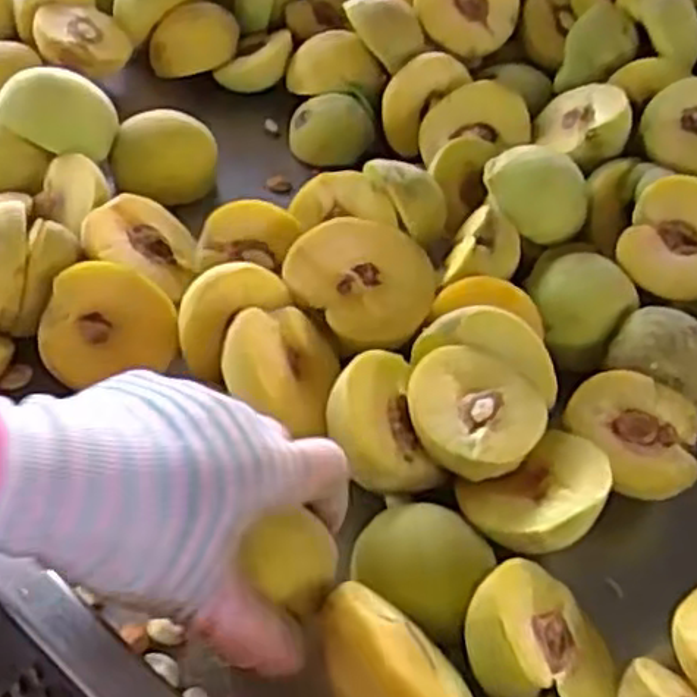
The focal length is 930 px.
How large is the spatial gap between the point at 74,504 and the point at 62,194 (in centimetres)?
28.7

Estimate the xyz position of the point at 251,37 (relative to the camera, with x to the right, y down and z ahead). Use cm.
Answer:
(-7.1, -22.8, 67.9)

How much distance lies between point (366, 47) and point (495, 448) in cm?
33.0

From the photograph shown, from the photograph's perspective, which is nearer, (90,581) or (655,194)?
(90,581)

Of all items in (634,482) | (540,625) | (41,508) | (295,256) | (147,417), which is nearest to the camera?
(41,508)

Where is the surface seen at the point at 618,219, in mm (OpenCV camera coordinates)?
(152, -73, 531)

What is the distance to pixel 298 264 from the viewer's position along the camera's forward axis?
478mm

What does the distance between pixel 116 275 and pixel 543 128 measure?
11.41 inches

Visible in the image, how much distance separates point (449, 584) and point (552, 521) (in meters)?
0.05

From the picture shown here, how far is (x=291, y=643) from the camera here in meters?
0.33

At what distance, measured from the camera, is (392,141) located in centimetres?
60.5

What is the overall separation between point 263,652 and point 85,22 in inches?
18.52

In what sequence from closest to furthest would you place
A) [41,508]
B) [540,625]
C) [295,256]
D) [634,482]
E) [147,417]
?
[41,508] → [147,417] → [540,625] → [634,482] → [295,256]

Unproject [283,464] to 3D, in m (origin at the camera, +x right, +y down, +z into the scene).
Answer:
(-0.024, 0.042, 0.336)

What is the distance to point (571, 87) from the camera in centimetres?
59.8

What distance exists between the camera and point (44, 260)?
45.9 cm

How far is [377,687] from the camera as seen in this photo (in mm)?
320

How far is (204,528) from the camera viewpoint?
313 millimetres

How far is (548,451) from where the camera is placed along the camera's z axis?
425 mm

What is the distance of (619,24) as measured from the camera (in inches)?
23.45

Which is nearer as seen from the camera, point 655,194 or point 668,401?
point 668,401

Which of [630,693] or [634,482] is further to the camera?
[634,482]

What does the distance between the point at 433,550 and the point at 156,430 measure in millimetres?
140
